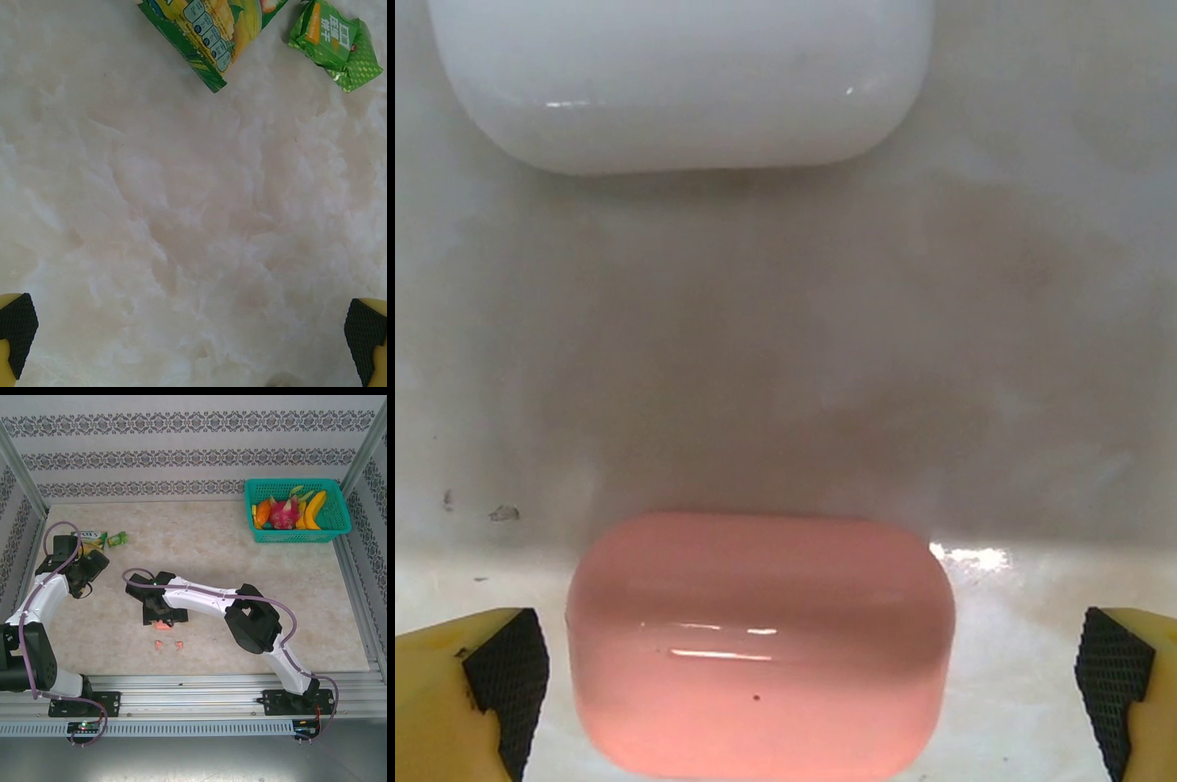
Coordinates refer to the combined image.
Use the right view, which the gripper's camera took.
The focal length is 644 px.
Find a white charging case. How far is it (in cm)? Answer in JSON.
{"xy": [681, 82], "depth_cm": 7.2}
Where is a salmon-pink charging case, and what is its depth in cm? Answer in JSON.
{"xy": [762, 644], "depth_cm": 8.6}
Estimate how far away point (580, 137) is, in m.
0.075
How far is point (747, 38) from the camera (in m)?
0.070
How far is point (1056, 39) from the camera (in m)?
0.088
